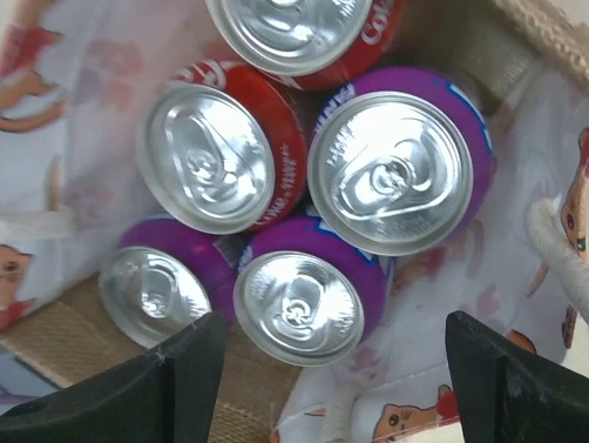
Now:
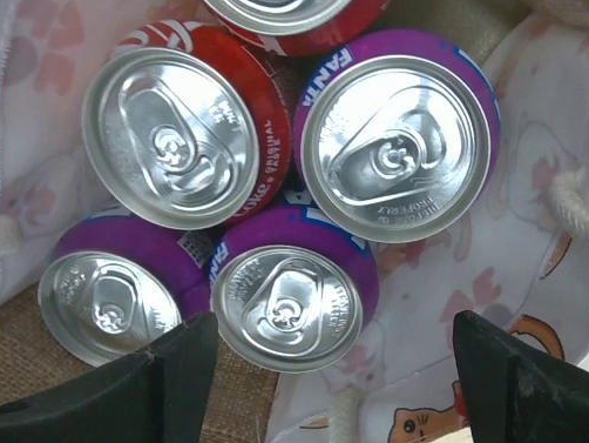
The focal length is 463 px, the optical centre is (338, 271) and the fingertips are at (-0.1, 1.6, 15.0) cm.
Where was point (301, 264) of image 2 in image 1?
[310, 269]
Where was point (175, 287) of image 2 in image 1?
[208, 282]
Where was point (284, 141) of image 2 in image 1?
[300, 162]
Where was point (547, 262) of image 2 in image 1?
[532, 281]
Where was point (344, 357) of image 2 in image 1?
[350, 356]
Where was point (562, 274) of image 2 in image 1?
[543, 293]
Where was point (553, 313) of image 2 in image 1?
[534, 329]
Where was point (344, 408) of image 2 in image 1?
[341, 399]
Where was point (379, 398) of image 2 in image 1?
[374, 395]
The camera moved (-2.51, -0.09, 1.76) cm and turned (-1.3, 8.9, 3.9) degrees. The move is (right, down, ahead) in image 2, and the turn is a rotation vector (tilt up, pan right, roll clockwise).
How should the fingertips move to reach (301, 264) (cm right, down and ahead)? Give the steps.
Same point in image 1: (310, 269)
Lens distortion: small
With the camera's turn undone = (310, 269) rotated by (1.3, -8.9, -3.9) degrees = (236, 263)
Disparity in x = 236 - 301 = -65 px
Pixels from centre = 236 - 338 = -102 px
Depth = (focal length * move right - pixels from centre * move ahead) / disparity = (463 * (-2.51) - (-102) * 1.76) / (-65) = (-1162.13 - (-179.52)) / (-65) = -982.61 / (-65) = 15.1 cm
Right of the camera = (x - centre x) * depth / focal length = (301 - 338) * 15.1 / 463 = -1.2 cm
Down from the camera = (y - centre y) * depth / focal length = (264 - 271) * 15.1 / 463 = -0.2 cm
Offset = (right, down, depth) - fingertips = (-1.2, -0.2, 15.1) - (-0.1, 1.6, 15.0) = (-1.1, -1.8, 0.1) cm
Between the fingers? maybe
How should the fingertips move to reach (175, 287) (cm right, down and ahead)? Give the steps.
Same point in image 1: (208, 282)
Lens distortion: small
With the camera's turn undone = (208, 282) rotated by (1.3, -8.9, -3.9) degrees = (127, 284)
Disparity in x = 127 - 175 = -48 px
Pixels from centre = 127 - 338 = -211 px
Depth = (focal length * move right - pixels from centre * move ahead) / disparity = (463 * (-2.51) - (-211) * 1.76) / (-48) = (-1162.13 - (-371.36)) / (-48) = -790.77 / (-48) = 16.5 cm
Right of the camera = (x - centre x) * depth / focal length = (175 - 338) * 16.5 / 463 = -5.8 cm
Down from the camera = (y - centre y) * depth / focal length = (287 - 271) * 16.5 / 463 = 0.6 cm
Offset = (right, down, depth) - fingertips = (-5.8, 0.6, 16.5) - (-0.1, 1.6, 15.0) = (-5.7, -1.0, 1.5) cm
Between the fingers? no
